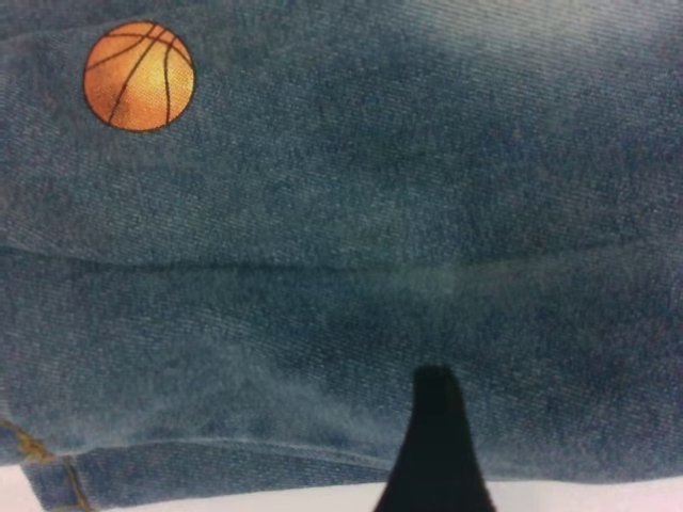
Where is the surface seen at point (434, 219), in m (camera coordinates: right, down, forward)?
(0.020, -0.010, 0.148)

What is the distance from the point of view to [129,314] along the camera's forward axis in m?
0.15

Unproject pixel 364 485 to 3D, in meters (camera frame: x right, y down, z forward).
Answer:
(0.004, 0.056, 0.165)

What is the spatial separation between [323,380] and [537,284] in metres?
0.05

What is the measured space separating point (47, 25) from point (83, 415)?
0.325ft

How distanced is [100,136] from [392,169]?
0.07 meters

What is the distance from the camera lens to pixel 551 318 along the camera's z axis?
0.14m

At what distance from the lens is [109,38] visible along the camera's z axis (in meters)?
0.17

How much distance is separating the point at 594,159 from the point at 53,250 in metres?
0.13

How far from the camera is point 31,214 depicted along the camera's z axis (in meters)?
0.16

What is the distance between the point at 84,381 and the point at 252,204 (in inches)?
2.23

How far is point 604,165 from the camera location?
14.7cm

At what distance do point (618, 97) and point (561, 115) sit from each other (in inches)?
0.51

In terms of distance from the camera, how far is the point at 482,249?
5.79 inches

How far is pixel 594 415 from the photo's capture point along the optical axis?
5.26 inches

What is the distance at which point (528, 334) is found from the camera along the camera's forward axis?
139 millimetres

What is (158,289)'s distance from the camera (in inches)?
6.02

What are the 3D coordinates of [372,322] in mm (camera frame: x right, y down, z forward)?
(5, 13, 144)
